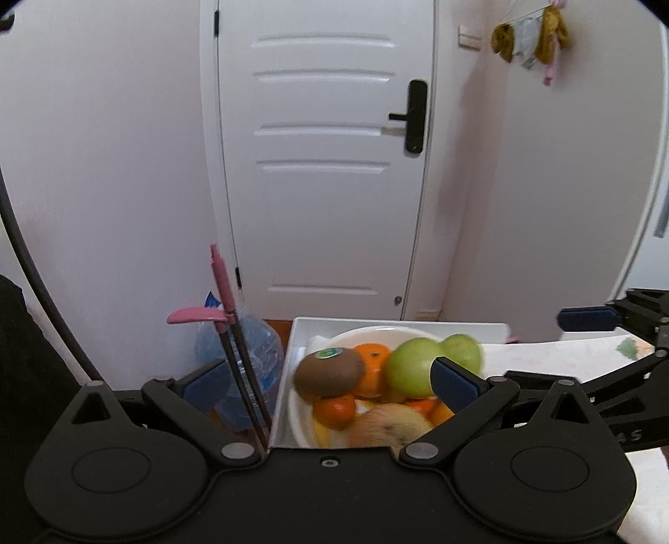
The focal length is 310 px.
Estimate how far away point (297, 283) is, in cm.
138.8
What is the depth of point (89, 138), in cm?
44.5
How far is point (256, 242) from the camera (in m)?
1.271
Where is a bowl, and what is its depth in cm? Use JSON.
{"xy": [300, 412], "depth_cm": 25.0}
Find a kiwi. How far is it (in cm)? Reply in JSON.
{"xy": [333, 370], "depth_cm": 24.8}
